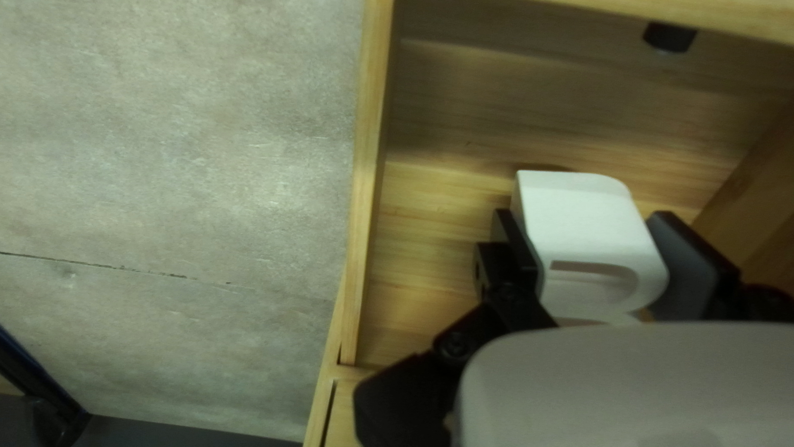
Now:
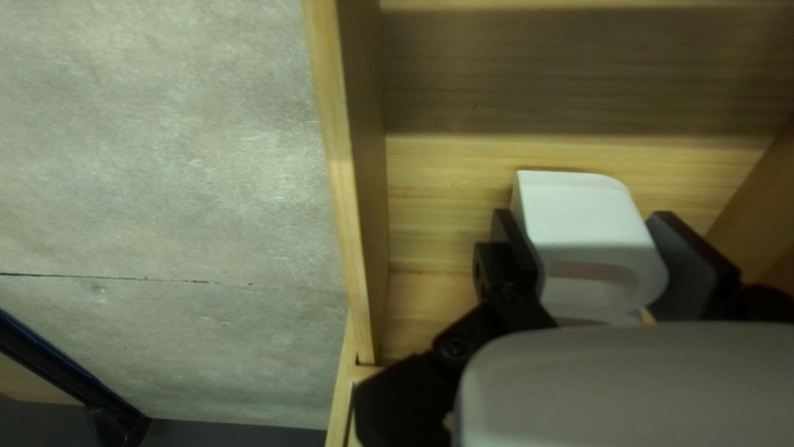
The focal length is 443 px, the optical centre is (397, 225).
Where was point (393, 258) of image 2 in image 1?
[374, 270]
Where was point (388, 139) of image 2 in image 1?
[388, 162]
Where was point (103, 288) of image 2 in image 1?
[74, 273]
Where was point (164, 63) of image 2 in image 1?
[189, 67]
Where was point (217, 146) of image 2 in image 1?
[223, 148]
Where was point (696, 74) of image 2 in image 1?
[653, 140]
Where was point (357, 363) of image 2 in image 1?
[339, 362]
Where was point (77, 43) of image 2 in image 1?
[108, 38]
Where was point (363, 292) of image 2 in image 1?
[357, 296]
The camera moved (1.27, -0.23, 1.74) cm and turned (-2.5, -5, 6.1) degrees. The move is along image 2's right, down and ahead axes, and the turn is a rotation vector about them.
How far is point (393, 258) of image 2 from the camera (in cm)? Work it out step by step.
Match in image 1: (374, 270)
Lens distortion: small
Corrected for the turn = (374, 270) rotated by (2.5, 5, -6.1) degrees = (417, 251)
Parallax in x = 417 − 393 = 24 px
Pixels from centre = 417 − 397 = 20 px
Depth = (focal length × move right − pixels from centre × move ahead) / parallax = (443 × 1.27 − 20 × 1.74) / 24 = (562.61 − 34.8) / 24 = 527.81 / 24 = 22.0 cm
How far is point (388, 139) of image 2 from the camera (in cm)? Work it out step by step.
Match in image 1: (388, 162)
Lens distortion: small
Corrected for the turn = (388, 162) rotated by (2.5, 5, -6.1) degrees = (419, 141)
Parallax in x = 419 − 388 = 31 px
Pixels from centre = 419 − 397 = 22 px
Depth = (focal length × move right − pixels from centre × move ahead) / parallax = (443 × 1.27 − 22 × 1.74) / 31 = (562.61 − 38.28) / 31 = 524.33 / 31 = 16.9 cm
